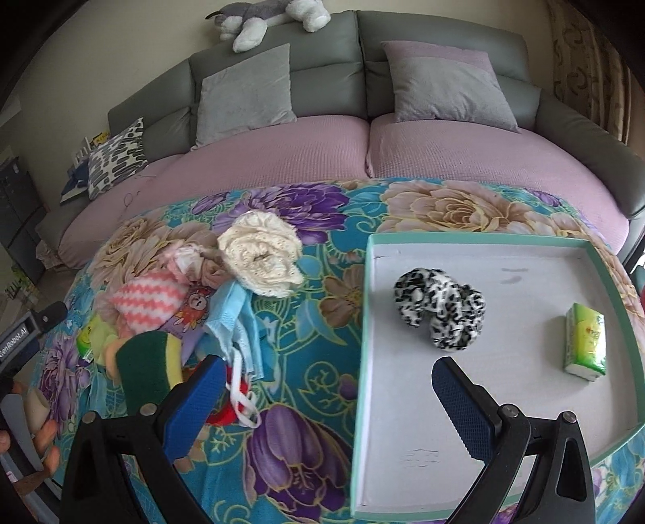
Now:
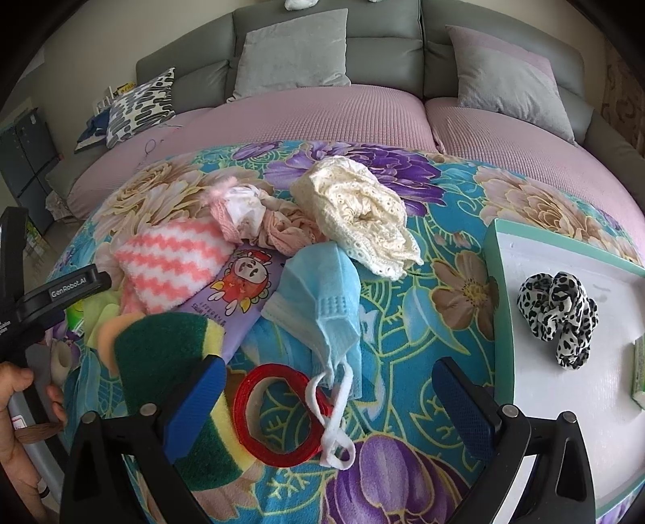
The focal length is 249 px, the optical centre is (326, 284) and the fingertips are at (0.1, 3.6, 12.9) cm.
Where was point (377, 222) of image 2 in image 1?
[265, 259]
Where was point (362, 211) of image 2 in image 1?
[260, 253]
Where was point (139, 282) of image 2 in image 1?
[129, 317]
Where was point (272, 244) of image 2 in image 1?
[207, 283]
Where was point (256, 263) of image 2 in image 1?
[200, 297]
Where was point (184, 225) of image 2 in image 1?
[154, 276]
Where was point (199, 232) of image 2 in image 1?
[164, 279]
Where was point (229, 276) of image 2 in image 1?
[186, 307]
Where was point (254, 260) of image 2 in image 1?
[199, 295]
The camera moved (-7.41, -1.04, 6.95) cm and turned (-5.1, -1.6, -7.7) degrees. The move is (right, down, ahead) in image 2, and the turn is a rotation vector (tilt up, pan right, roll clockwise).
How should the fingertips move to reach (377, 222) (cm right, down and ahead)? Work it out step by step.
In image 1: (265, 259)
Lens distortion: small
Corrected for the turn = (265, 259) rotated by (5.1, 1.6, 7.7) degrees = (277, 229)
Disparity in x = 277 − 377 = -100 px
Pixels from centre = 277 − 326 = -49 px
Depth = (focal length × move right − pixels from centre × move ahead) / disparity = (249 × (-7.41) − (-49) × 6.95) / (-100) = (-1845.09 − (-340.55)) / (-100) = -1504.54 / (-100) = 15.0 cm
Right of the camera ≈ 3.2 cm
Down from the camera ≈ -3.9 cm
Offset = (right, down, depth) − fingertips = (3.2, -3.9, 15.0) − (0.1, 3.6, 12.9) = (3.1, -7.5, 2.1) cm
If I closed now, would that point be between the fingertips? no
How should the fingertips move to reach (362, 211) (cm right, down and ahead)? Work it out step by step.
In image 1: (260, 253)
Lens distortion: small
Corrected for the turn = (260, 253) rotated by (5.1, 1.6, 7.7) degrees = (273, 222)
Disparity in x = 273 − 362 = -89 px
Pixels from centre = 273 − 326 = -53 px
Depth = (focal length × move right − pixels from centre × move ahead) / disparity = (249 × (-7.41) − (-53) × 6.95) / (-89) = (-1845.09 − (-368.35)) / (-89) = -1476.74 / (-89) = 16.6 cm
Right of the camera ≈ 2.5 cm
Down from the camera ≈ -5.1 cm
Offset = (right, down, depth) − fingertips = (2.5, -5.1, 16.6) − (0.1, 3.6, 12.9) = (2.4, -8.7, 3.7) cm
If I closed now, would that point be between the fingertips? no
